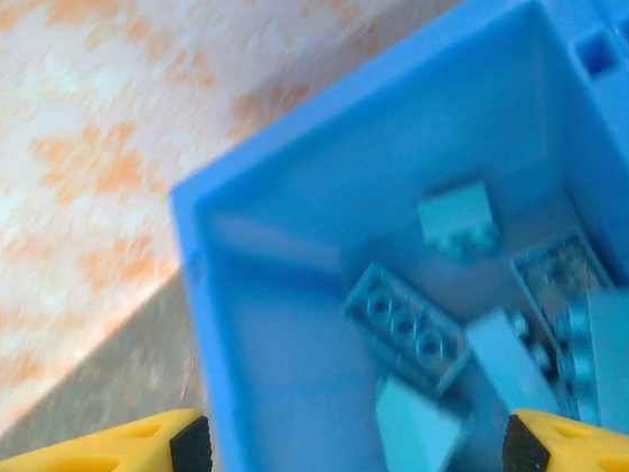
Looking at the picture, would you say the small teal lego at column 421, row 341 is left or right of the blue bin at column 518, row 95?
left
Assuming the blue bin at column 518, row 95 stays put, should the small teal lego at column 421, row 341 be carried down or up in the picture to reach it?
up
